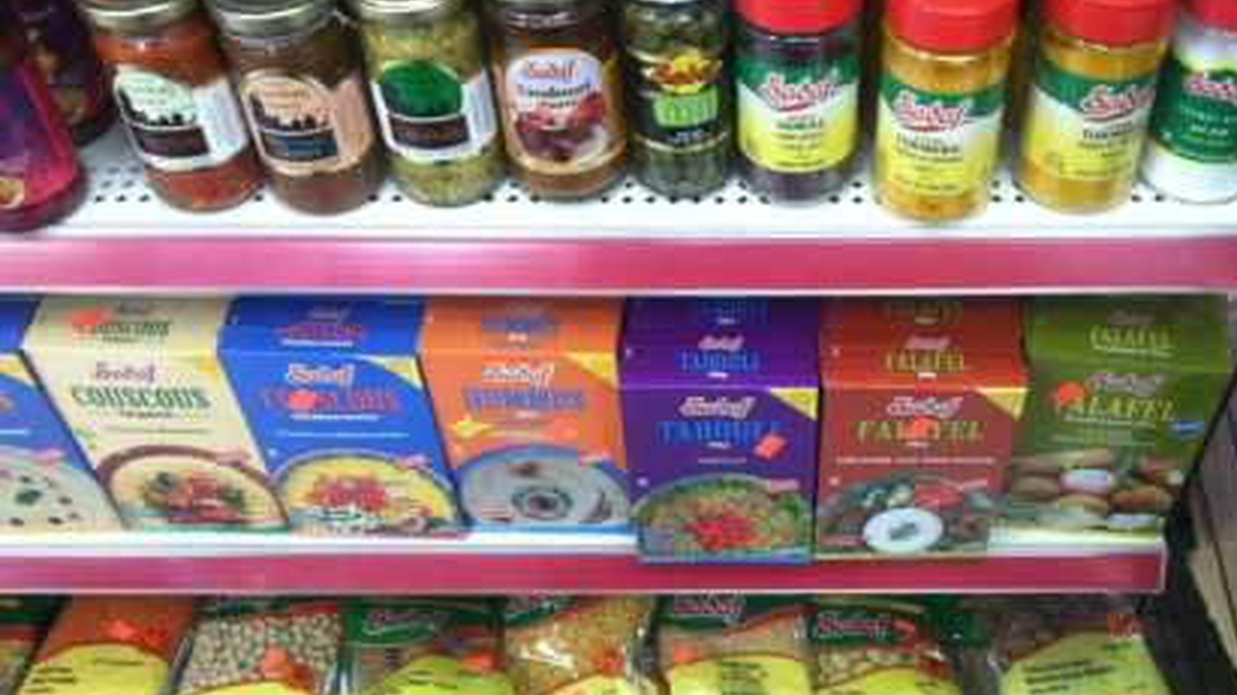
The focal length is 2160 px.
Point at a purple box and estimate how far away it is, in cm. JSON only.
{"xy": [720, 443], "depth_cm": 127.3}
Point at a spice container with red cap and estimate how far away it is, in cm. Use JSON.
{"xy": [943, 79], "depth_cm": 108.1}
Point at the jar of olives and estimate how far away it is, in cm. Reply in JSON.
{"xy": [428, 70], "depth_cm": 109.7}
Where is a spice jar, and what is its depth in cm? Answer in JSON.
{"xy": [1097, 70], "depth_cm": 108.1}
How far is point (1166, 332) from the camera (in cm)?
124.9
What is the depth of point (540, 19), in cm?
108.0
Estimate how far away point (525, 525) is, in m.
1.383
